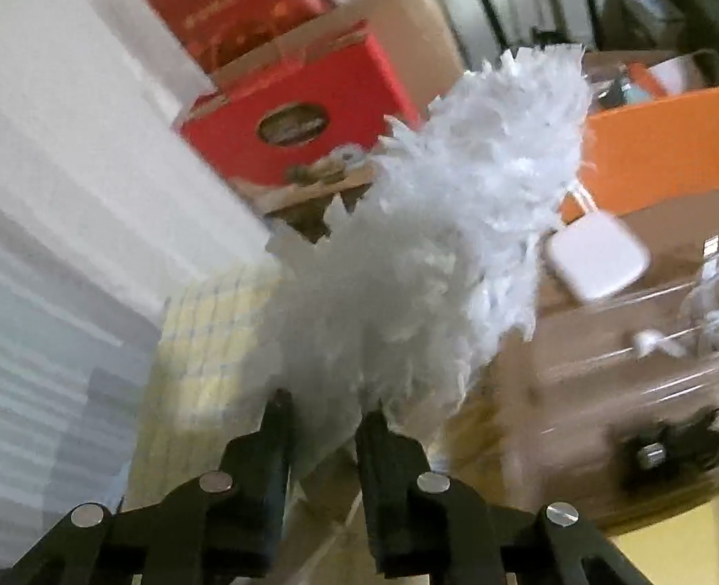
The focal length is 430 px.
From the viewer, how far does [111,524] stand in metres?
0.06

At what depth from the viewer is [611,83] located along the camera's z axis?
496mm

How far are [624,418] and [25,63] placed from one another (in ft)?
1.96

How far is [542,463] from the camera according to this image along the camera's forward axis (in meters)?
0.22

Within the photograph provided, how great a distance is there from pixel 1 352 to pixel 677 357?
0.64 m

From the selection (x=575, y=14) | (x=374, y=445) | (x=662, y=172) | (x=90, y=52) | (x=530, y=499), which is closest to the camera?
(x=374, y=445)

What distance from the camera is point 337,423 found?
104 millimetres

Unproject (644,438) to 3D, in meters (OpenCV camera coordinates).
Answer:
(0.159, 0.079, 0.185)

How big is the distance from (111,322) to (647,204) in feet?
1.84

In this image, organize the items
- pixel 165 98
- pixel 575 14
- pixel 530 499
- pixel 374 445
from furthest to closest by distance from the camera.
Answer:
pixel 575 14, pixel 165 98, pixel 530 499, pixel 374 445

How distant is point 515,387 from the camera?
250 millimetres

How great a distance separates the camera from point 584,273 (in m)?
0.24

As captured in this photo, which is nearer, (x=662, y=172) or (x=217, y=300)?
(x=662, y=172)

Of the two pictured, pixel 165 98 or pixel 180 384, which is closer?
pixel 180 384

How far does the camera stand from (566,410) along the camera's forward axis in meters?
0.23

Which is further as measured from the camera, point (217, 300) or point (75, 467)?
point (75, 467)

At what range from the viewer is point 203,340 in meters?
0.40

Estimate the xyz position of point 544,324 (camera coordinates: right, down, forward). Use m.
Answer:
(0.122, 0.021, 0.260)

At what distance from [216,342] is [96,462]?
34.6cm

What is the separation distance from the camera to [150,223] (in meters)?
0.47

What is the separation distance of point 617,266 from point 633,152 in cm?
7.6

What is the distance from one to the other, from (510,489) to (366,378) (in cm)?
17.3

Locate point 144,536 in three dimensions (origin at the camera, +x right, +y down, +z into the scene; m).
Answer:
(-0.038, 0.045, 0.060)
